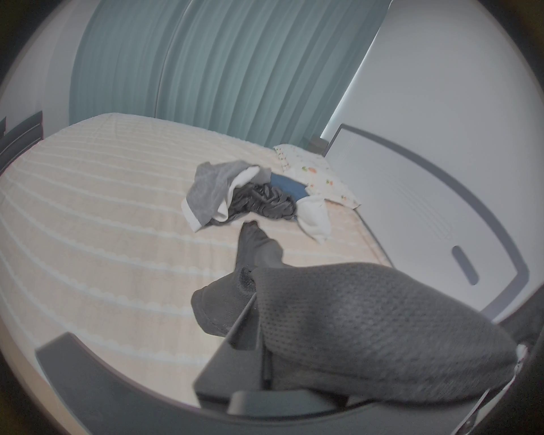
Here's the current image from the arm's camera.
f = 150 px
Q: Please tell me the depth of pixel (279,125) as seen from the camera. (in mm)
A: Roughly 1351 mm.
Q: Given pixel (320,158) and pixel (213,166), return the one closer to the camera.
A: Pixel (213,166).
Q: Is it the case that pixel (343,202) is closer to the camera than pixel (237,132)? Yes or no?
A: Yes.
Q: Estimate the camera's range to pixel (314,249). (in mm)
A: Roughly 442 mm.
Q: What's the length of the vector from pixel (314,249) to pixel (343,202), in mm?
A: Roughly 470 mm.
